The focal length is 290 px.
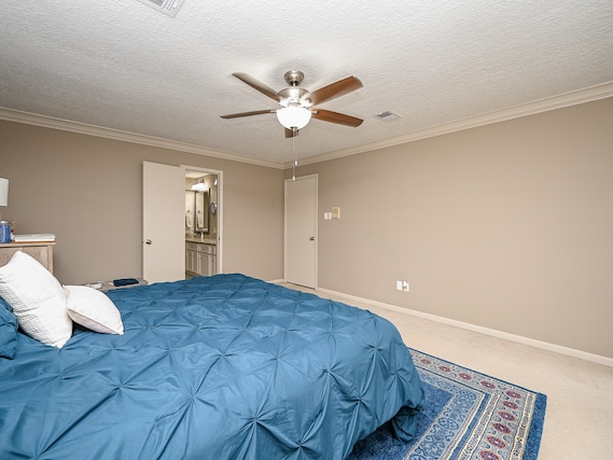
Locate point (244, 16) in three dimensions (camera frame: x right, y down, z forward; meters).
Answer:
(-0.38, -1.29, 1.74)

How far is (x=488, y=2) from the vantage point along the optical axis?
5.48 ft

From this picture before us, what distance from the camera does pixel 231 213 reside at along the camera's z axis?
5122 millimetres

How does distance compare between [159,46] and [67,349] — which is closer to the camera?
[67,349]

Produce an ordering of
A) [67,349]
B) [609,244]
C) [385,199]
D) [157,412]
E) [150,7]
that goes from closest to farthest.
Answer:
[157,412], [67,349], [150,7], [609,244], [385,199]

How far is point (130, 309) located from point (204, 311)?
1.59 feet

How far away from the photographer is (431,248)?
383cm

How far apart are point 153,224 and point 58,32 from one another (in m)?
2.64

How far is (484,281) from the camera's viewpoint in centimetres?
339

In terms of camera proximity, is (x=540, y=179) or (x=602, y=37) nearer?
(x=602, y=37)

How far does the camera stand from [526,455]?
161 cm

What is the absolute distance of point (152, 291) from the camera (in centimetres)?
231

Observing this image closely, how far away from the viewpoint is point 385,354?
164cm

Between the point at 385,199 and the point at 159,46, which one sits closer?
the point at 159,46

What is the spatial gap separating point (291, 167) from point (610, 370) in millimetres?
4944

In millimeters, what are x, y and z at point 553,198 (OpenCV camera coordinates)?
(2443, -311, 2939)

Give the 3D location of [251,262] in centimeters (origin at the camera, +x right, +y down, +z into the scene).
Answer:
(-104, 61, 541)

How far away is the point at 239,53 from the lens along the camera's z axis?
2093 mm

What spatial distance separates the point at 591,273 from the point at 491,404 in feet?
5.67

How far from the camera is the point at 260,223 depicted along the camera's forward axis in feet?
18.1

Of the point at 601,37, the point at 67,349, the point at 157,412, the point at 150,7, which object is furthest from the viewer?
the point at 601,37

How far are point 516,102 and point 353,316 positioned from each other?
2815 mm

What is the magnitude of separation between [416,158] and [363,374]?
10.5ft
